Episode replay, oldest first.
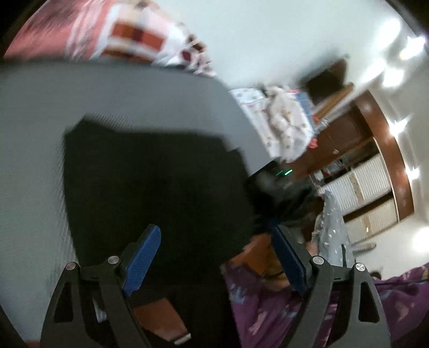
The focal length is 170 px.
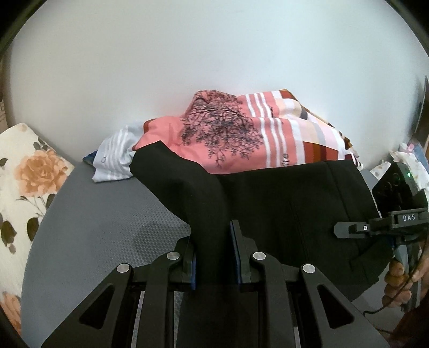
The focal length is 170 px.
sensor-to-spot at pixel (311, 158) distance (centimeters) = 33.8
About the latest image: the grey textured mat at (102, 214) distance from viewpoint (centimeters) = 25.7
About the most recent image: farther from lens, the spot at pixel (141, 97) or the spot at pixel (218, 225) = spot at pixel (141, 97)
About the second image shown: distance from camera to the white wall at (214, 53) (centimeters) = 32.9
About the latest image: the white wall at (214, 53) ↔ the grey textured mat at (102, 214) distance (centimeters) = 45.1
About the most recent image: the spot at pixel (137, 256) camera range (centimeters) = 21.4
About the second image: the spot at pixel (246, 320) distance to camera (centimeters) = 8.3
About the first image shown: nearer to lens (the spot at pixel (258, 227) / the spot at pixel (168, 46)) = spot at pixel (258, 227)
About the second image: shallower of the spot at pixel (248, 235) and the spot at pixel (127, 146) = spot at pixel (248, 235)
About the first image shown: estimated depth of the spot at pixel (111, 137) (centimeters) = 20.3
